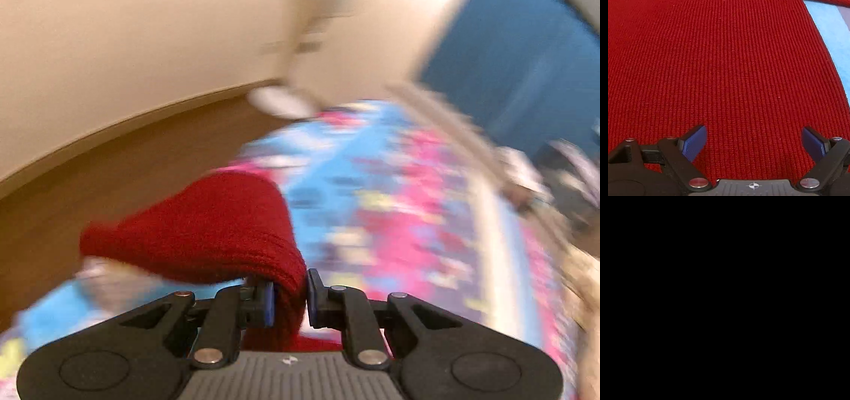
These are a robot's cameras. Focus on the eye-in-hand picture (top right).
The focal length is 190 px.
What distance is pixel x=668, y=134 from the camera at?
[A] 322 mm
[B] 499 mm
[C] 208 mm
C

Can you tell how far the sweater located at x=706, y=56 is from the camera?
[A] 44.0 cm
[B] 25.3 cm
B

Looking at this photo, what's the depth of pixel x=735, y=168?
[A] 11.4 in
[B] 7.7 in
B

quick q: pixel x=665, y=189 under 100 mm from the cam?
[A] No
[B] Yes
B

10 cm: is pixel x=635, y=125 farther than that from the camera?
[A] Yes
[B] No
A

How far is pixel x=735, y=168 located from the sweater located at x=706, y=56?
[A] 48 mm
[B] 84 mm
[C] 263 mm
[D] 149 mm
D

